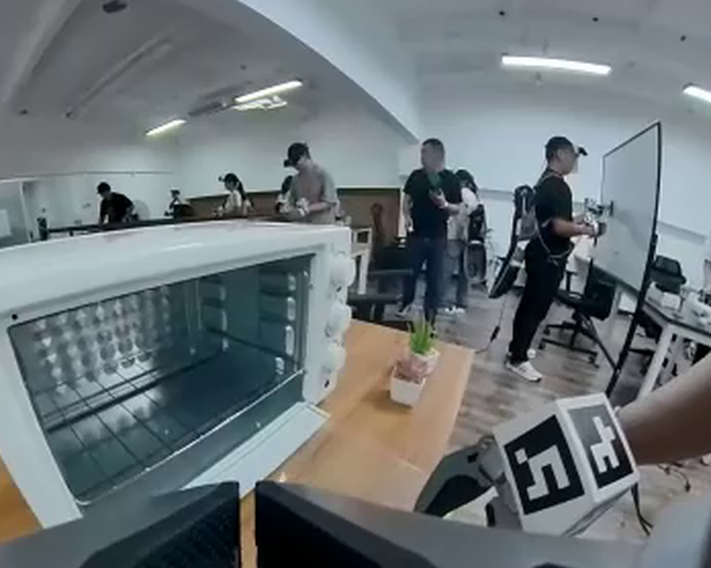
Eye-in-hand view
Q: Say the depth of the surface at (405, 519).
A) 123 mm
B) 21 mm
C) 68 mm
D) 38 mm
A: C)
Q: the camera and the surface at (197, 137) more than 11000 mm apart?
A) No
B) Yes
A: A)
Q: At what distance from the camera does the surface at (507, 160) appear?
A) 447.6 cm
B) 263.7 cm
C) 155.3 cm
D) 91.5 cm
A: A)
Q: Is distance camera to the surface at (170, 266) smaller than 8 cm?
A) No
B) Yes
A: A)
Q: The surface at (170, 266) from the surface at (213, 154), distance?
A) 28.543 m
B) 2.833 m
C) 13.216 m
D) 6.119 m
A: D)
